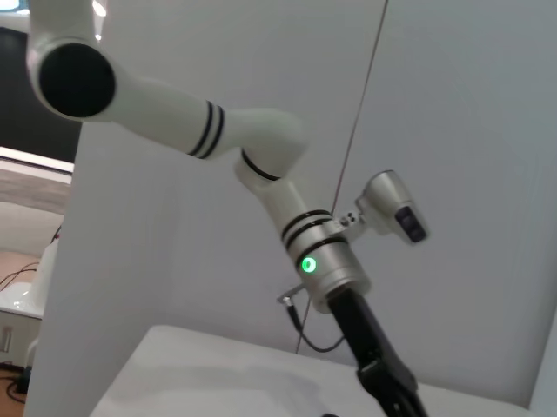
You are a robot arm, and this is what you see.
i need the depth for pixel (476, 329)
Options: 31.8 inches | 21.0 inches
31.8 inches
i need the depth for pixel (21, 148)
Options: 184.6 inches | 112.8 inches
184.6 inches
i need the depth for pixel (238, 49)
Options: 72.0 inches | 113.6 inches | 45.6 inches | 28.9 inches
28.9 inches
